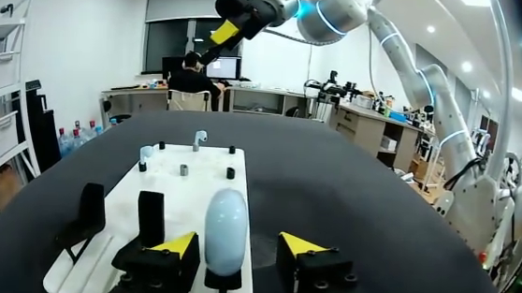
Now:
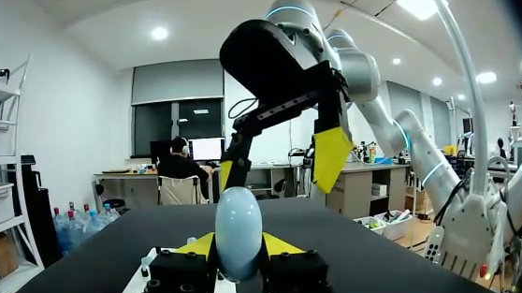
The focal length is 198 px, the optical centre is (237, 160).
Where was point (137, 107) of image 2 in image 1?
[151, 24]
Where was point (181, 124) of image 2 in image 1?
[197, 43]
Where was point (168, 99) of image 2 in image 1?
[185, 17]
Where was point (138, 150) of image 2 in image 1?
[150, 66]
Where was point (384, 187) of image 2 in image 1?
[393, 143]
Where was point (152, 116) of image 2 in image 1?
[166, 32]
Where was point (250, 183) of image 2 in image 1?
[261, 106]
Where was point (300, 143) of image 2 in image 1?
[318, 76]
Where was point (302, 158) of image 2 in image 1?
[318, 91]
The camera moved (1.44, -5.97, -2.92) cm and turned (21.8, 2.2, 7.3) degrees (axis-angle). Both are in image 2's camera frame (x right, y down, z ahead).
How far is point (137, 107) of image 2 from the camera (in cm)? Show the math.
In image 1: (151, 24)
Lens distortion: too large to triangulate
Depth by eye: about 298.8 cm
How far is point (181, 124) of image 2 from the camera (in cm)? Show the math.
In image 1: (197, 43)
Lens distortion: too large to triangulate
Depth by eye: about 303.4 cm
